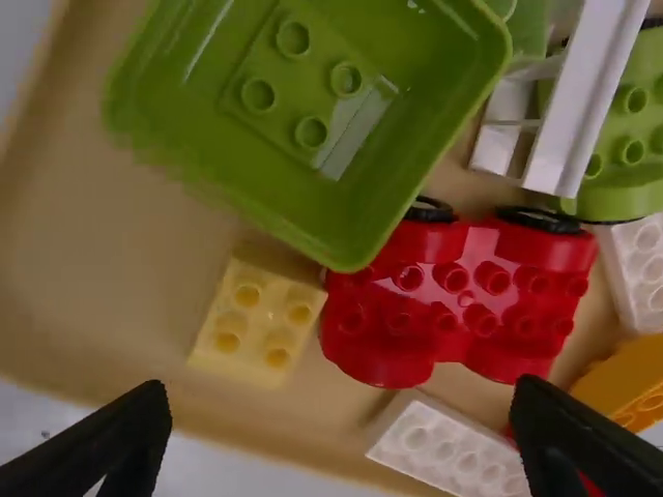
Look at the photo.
### The point at (205, 120) and the point at (514, 111): which one is nearer to the camera? Answer in a sentence.
The point at (205, 120) and the point at (514, 111) differ in depth, and the closer of them is the point at (205, 120).

### Roughly how far is the point at (222, 379) from the pale yellow brick seen at (260, 321) in the actual scene in centimetres? Answer in a sentence.
The segment joining the point at (222, 379) and the pale yellow brick seen at (260, 321) has a length of 4.3 centimeters.

### The point at (34, 99) — depth in centimetres? Answer in a sentence.
The z-distance from the camera to the point at (34, 99) is 11.1 centimeters.

### Can you tell how far the point at (222, 379) is from the camera in centimetres? Answer in a sentence.
The point at (222, 379) lies at roughly 16.2 centimeters from the camera.

### What's the additional depth of the point at (390, 478) compared with the point at (343, 339) in centimetres? Answer in a sentence.
Relative to the camera, the point at (390, 478) is deeper than the point at (343, 339) by 5.4 centimeters.

